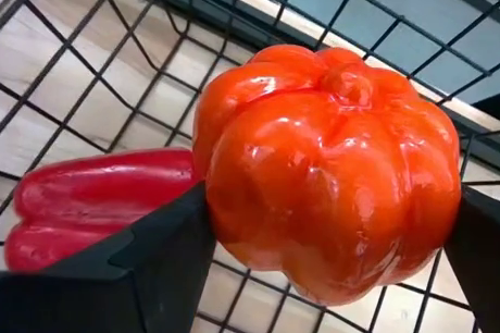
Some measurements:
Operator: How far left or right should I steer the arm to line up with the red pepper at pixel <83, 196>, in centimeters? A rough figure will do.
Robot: 9 cm left
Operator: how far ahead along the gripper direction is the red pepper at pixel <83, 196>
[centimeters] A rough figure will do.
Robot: roughly 2 cm
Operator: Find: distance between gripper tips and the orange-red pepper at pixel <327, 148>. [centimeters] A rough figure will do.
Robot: roughly 3 cm
